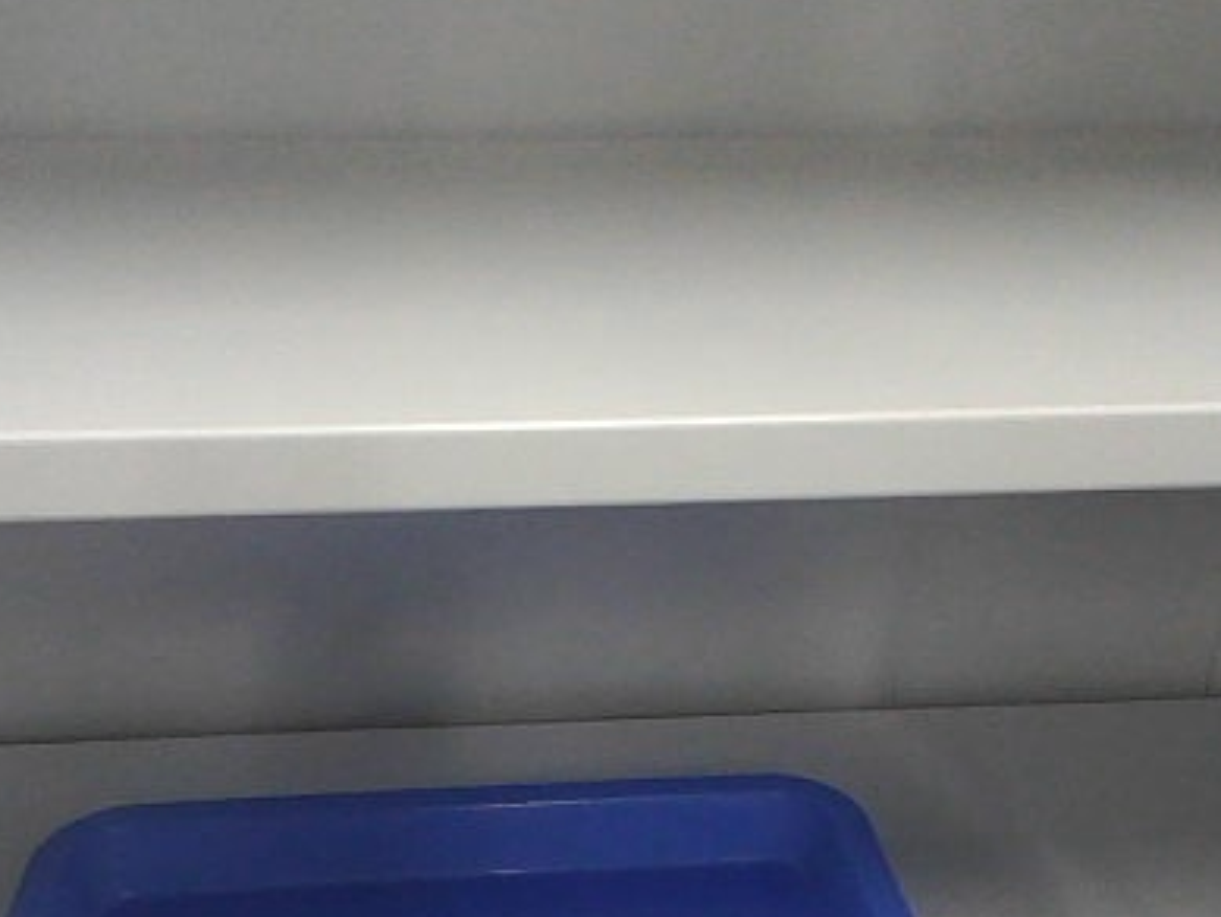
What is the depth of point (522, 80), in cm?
64.0
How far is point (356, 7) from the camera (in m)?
0.62
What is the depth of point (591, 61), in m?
0.64
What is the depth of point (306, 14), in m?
0.62
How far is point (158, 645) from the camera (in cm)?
73.3
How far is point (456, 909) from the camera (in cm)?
62.1
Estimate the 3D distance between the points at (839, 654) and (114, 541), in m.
0.35
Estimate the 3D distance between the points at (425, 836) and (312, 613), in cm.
15.4
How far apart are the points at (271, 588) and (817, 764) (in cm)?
27.0
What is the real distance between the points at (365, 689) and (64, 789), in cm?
14.7
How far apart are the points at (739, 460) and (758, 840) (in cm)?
34.2
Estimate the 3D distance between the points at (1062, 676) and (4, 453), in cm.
59.2
